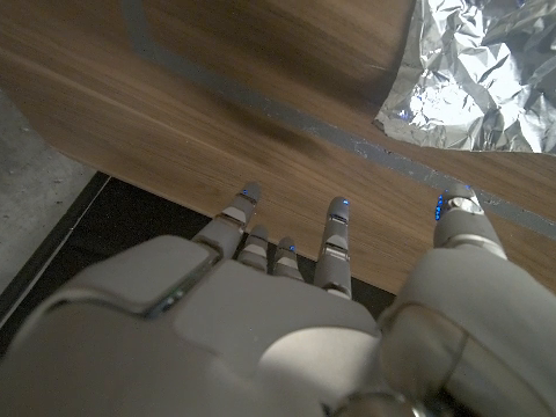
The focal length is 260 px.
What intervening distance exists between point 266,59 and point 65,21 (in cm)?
18.5

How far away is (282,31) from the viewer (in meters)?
0.184

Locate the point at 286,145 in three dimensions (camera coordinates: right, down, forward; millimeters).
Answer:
(10, -59, 263)

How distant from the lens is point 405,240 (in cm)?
30.5

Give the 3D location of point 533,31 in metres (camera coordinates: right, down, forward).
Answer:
(0.141, -0.090, 0.127)

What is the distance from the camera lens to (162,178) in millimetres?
410

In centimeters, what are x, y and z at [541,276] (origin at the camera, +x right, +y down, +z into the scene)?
(31.0, 7.4, 26.1)

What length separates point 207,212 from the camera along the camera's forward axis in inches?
17.42

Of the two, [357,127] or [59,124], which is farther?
[59,124]

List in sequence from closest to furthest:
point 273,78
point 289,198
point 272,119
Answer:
1. point 273,78
2. point 272,119
3. point 289,198

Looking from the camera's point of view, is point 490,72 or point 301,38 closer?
point 490,72

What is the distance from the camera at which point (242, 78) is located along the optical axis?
225 mm

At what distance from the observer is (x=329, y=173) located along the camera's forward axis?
26.8cm

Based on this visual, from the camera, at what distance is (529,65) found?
13.7cm

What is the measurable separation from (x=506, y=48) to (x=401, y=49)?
0.059 meters

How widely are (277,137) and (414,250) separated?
22.0 cm

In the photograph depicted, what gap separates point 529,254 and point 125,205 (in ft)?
1.914

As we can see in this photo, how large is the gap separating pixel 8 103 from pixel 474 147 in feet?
1.784

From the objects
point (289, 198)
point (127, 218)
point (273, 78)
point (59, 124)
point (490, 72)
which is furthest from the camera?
point (127, 218)

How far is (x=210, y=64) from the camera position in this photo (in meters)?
0.227

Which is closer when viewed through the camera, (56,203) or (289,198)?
(289,198)

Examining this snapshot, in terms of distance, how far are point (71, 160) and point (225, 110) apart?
39.5 centimetres

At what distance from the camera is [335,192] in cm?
28.9
